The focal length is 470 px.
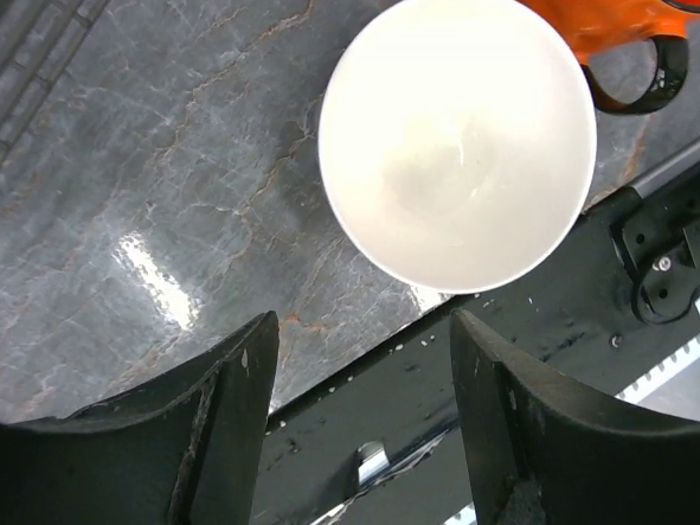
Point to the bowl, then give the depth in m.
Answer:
[458, 140], 0.235 m

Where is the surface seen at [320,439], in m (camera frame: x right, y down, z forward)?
(-0.016, 0.098, 0.258)

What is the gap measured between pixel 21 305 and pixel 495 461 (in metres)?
0.225

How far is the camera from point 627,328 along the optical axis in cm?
28.1

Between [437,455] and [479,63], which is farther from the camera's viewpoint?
[437,455]

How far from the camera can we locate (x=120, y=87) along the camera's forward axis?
215mm

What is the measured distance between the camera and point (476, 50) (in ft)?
0.634

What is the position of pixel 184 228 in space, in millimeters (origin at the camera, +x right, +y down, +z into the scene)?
(-81, -17, 230)

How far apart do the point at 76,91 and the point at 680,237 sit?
13.11 inches

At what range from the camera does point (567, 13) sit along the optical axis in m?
0.202

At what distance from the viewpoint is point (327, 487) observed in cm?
26.3

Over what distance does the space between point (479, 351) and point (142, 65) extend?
0.199m

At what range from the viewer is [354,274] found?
24.9cm

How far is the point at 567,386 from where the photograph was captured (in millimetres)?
85

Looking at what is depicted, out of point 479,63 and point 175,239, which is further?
point 175,239

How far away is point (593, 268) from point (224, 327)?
21.5 cm

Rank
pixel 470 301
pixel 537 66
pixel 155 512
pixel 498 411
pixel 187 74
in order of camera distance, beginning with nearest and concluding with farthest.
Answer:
pixel 155 512
pixel 498 411
pixel 537 66
pixel 187 74
pixel 470 301

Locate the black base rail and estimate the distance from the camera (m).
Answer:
(415,389), 0.264 m

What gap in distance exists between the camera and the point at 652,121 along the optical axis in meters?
0.268
